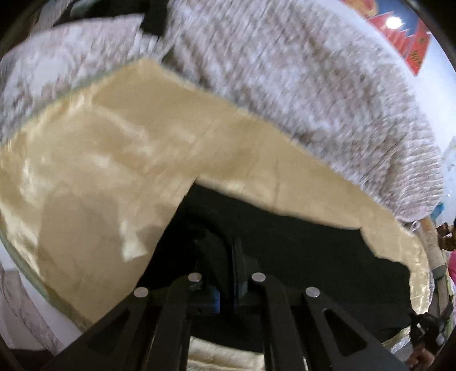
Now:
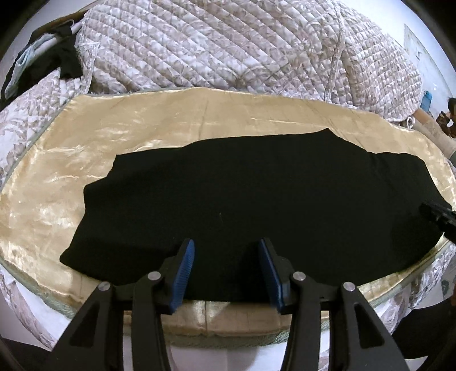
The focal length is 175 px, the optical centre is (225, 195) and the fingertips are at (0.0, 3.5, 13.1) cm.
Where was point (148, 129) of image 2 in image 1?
[223, 155]
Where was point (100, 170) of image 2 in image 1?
[172, 188]
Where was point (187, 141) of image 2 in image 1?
[264, 197]
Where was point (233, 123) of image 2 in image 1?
[298, 191]
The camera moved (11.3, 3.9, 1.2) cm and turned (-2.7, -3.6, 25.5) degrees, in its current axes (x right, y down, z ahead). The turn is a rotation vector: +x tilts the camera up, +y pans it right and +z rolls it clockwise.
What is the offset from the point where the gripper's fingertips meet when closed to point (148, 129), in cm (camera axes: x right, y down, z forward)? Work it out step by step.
Same point in image 1: (223, 155)
Lens distortion: too large to triangulate
Estimated depth: about 25.9 cm
Right of the camera: about -13.0 cm
Down from the camera: about -11.2 cm
Offset = (right, down, depth) - fingertips = (-13.0, -11.2, 25.9) - (0.0, 3.5, 13.1) = (-13.0, -14.7, 12.8) cm
Between the fingers? no
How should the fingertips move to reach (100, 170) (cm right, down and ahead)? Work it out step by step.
Same point in image 1: (172, 188)
Lens distortion: too large to triangulate
Estimated depth: about 18.3 cm
Right of the camera: about -16.2 cm
Down from the camera: about -3.3 cm
Offset = (right, down, depth) - fingertips = (-16.2, -3.3, 18.3) - (0.0, 3.5, 13.1) = (-16.2, -6.8, 5.2) cm
Between the fingers? no
